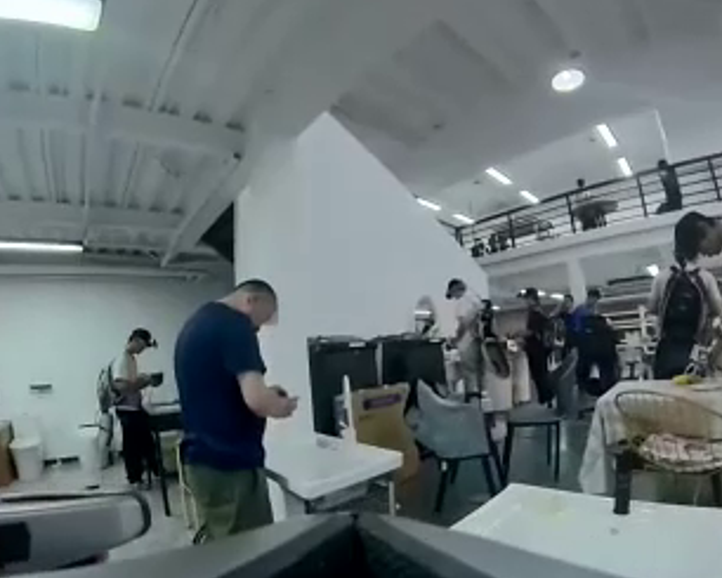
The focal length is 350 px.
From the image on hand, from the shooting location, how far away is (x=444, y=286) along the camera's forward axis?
4521 mm

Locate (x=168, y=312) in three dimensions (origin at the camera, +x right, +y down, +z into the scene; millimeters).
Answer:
(-2760, 283, 4742)

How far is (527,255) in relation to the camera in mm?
6430

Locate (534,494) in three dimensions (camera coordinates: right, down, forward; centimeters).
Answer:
(52.3, 59.6, 88.5)

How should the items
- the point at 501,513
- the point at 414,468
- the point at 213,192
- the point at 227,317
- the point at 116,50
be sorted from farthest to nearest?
the point at 213,192
the point at 414,468
the point at 116,50
the point at 227,317
the point at 501,513

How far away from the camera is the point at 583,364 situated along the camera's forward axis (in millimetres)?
3314

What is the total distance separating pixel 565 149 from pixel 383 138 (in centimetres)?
408.3

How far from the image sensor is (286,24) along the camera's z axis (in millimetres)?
1621

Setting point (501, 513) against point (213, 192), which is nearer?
point (501, 513)

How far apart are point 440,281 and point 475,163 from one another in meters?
4.592

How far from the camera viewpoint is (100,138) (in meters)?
2.203

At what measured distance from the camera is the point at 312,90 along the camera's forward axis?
1.902 meters

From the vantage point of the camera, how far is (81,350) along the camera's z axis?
3.933 metres

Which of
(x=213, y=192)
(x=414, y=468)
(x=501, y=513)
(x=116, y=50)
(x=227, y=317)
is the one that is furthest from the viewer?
(x=213, y=192)

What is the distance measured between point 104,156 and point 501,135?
23.811 feet

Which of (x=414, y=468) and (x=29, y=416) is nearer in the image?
(x=414, y=468)

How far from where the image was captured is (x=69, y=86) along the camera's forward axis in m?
1.647

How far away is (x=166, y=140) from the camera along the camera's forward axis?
2103 millimetres

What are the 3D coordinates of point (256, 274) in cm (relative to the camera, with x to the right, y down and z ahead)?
(-61.7, -9.1, 206.1)

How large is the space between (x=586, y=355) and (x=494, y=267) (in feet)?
12.663

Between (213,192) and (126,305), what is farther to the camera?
(126,305)

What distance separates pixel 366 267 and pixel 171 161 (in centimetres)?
199.7

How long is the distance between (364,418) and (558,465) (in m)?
1.321
